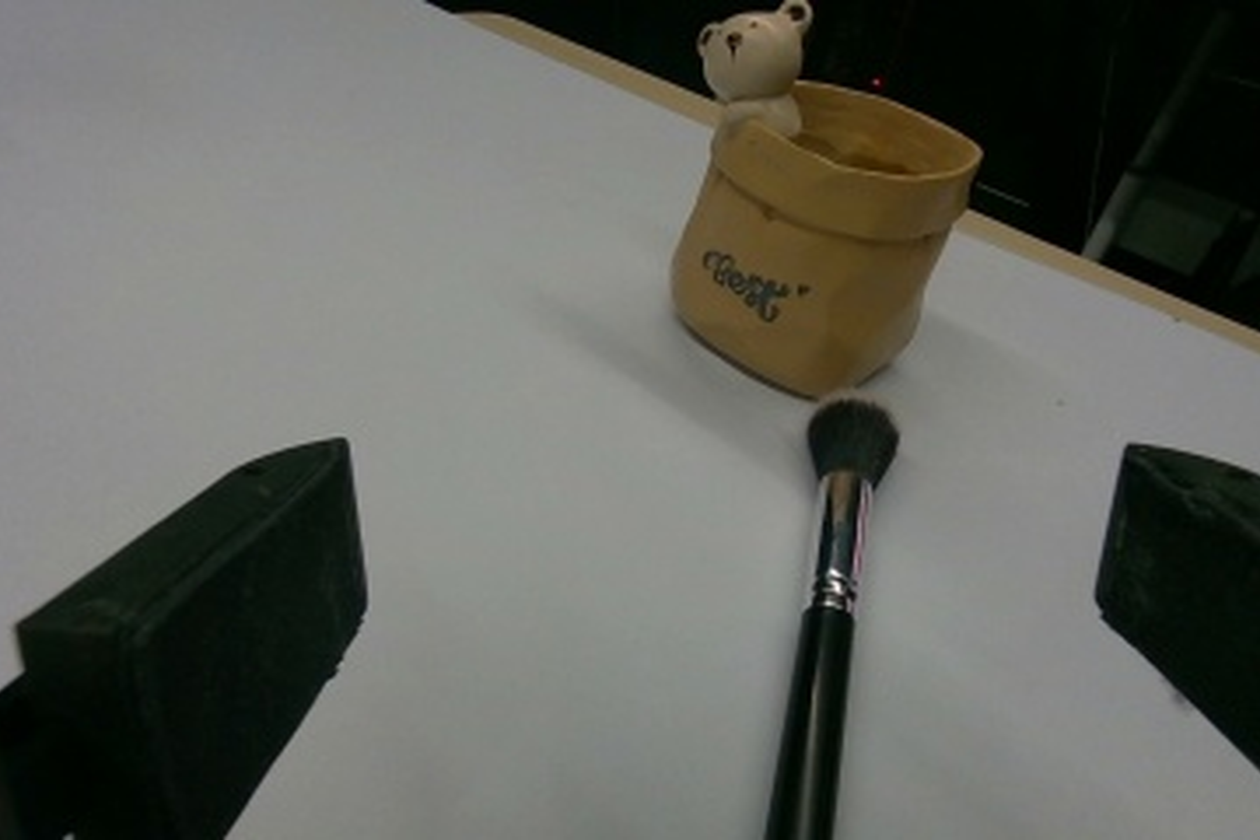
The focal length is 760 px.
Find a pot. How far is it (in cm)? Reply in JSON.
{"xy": [824, 232], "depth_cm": 21.0}
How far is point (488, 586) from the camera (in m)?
0.173
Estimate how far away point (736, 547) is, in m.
0.192
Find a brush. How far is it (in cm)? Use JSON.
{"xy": [834, 593], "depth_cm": 17.0}
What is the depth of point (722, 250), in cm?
23.5
